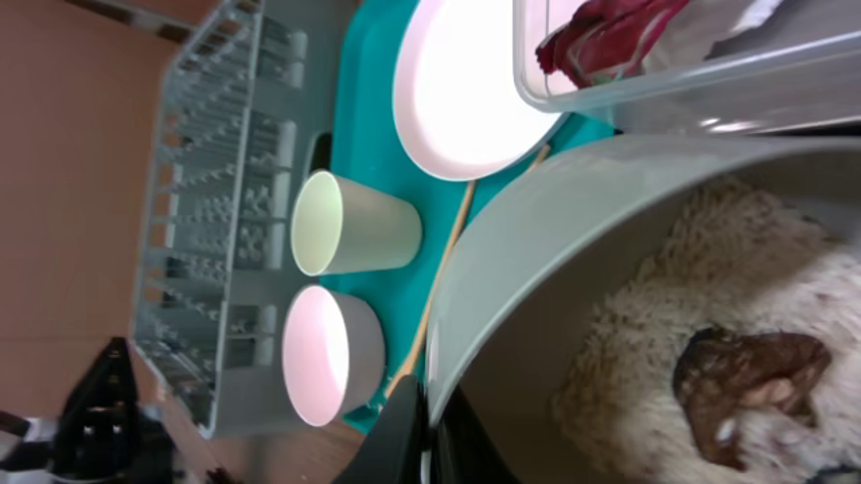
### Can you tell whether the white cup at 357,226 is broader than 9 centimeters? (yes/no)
no

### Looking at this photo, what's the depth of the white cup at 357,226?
about 30.5 centimeters

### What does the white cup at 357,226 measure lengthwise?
about 9.9 centimeters

